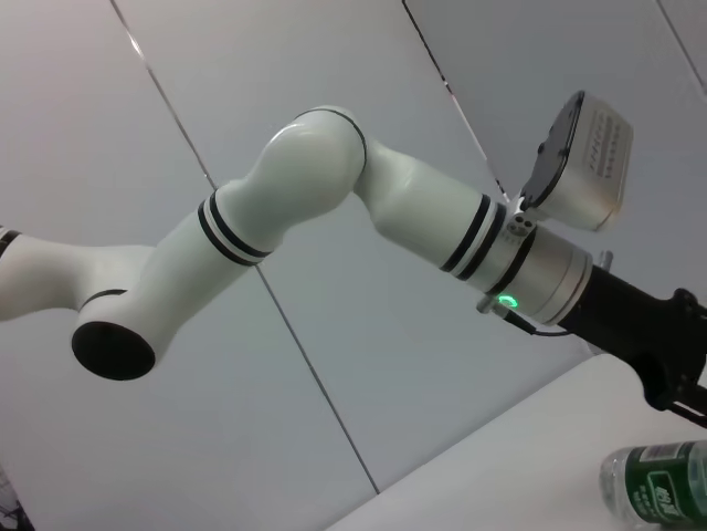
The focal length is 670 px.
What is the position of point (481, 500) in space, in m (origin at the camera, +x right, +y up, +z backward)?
(0.135, -0.260, -0.752)

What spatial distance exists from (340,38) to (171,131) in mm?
290

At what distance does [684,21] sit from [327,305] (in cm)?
55.4

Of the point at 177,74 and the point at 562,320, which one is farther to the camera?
the point at 177,74

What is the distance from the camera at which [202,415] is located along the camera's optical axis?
90.0 centimetres

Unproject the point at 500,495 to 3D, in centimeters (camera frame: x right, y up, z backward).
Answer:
(15.4, -24.9, -73.7)

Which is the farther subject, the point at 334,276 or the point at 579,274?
the point at 334,276

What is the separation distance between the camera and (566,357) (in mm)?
1037

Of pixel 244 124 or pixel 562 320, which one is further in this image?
pixel 244 124

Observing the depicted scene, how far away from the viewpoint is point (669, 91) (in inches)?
28.45

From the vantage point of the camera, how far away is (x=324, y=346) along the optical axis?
0.95 metres

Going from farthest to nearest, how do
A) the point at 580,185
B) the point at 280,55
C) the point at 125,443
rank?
the point at 280,55 > the point at 125,443 > the point at 580,185

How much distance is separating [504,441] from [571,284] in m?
0.48

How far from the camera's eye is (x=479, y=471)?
0.83m

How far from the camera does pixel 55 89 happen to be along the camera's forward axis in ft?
2.94

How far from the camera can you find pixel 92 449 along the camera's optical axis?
2.839 feet

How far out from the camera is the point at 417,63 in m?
1.04

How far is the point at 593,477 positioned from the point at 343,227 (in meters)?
0.48

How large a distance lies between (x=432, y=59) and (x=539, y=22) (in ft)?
0.78

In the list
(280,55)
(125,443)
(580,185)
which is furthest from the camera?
(280,55)

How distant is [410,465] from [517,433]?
6.56 inches

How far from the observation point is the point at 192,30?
951 mm

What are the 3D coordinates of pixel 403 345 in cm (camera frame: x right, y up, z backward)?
(6.3, -11.5, -97.7)
